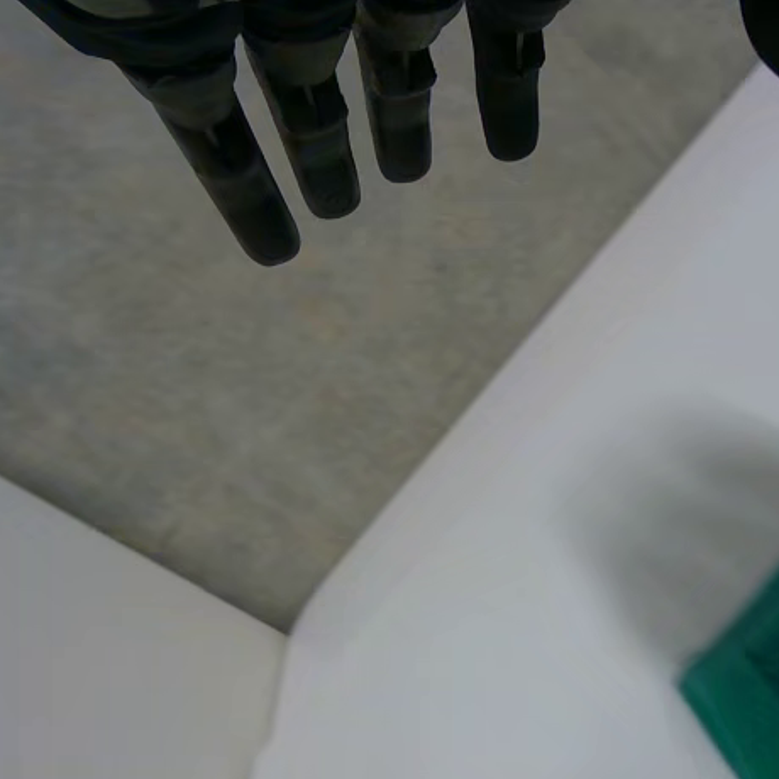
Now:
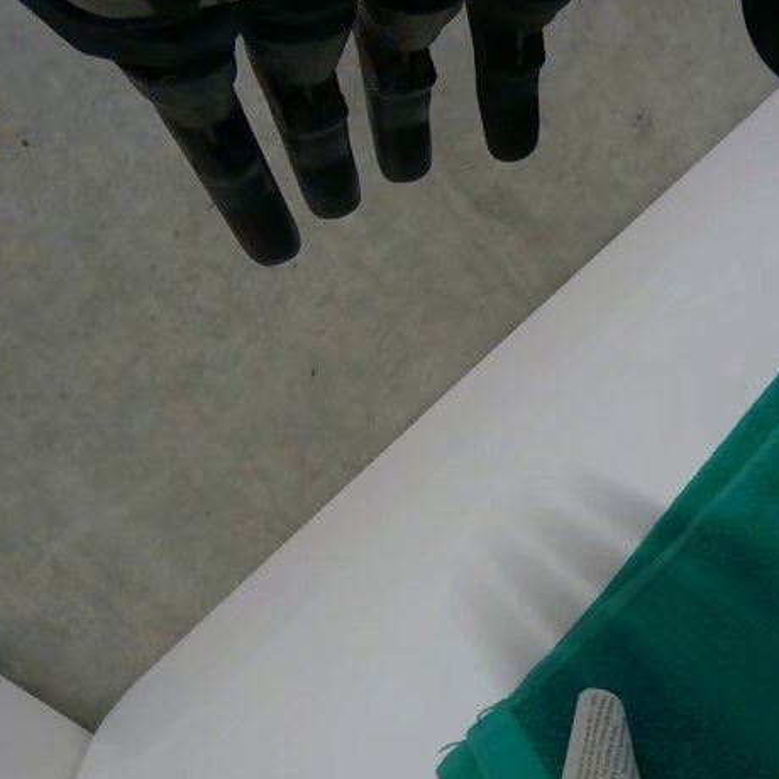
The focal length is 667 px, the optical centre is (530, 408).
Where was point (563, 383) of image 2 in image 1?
[728, 239]
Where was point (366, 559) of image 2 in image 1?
[529, 456]
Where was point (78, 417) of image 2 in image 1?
[222, 342]
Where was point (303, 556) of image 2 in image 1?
[458, 459]
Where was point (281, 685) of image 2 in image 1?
[464, 589]
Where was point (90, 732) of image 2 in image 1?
[286, 635]
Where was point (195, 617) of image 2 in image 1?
[360, 526]
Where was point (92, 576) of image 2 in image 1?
[261, 494]
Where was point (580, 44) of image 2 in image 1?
out of view
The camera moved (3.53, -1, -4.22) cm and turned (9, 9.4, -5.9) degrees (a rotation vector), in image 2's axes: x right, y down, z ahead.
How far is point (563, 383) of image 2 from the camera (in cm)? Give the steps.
Same point in image 1: (728, 239)
Lens distortion: small
Without the rotation = (728, 239) rotated by (-9, -9.4, 5.9) degrees = (620, 365)
Disparity in x = 620 - 563 = 57 px
Pixels from centre = 620 - 530 = 90 px
Depth = (focal length * move right - pixels from centre * move ahead) / disparity = (667 * 3.53 - 90 * (-4.22)) / 57 = (2354.51 - (-379.8)) / 57 = 2734.31 / 57 = 48.0 cm
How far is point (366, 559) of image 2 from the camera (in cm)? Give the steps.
Same point in image 1: (529, 456)
Lens distortion: small
Without the rotation = (529, 456) rotated by (-9, -9.4, 5.9) degrees = (406, 559)
Disparity in x = 406 - 366 = 40 px
Pixels from centre = 406 - 530 = -124 px
Depth = (focal length * move right - pixels from centre * move ahead) / disparity = (667 * 3.53 - (-124) * (-4.22)) / 40 = (2354.51 - 523.28) / 40 = 1831.23 / 40 = 45.8 cm
